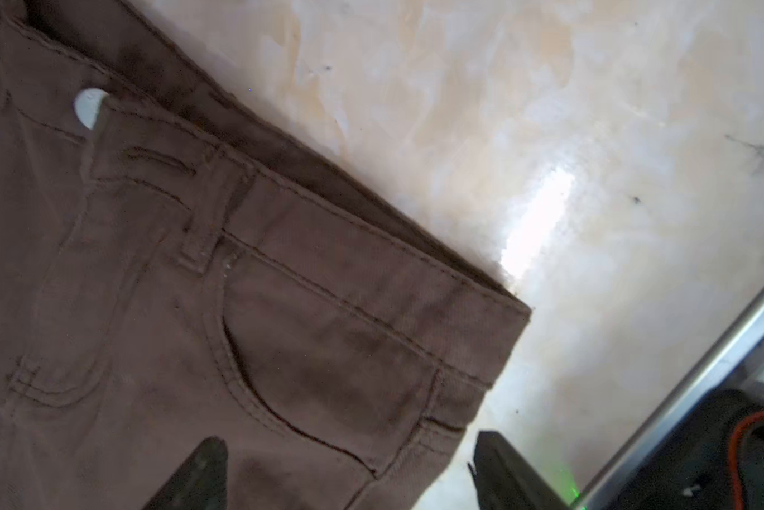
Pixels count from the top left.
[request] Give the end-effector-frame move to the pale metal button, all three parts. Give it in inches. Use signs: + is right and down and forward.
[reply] (-4.4, -2.8, 4.2)
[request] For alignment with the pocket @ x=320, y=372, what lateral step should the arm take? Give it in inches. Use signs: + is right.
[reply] -0.5
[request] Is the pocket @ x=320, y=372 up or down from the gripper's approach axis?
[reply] down
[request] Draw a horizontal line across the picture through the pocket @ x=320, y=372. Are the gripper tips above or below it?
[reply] below
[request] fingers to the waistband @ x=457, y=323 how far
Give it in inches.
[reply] 3.3
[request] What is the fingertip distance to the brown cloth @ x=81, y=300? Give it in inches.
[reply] 6.4
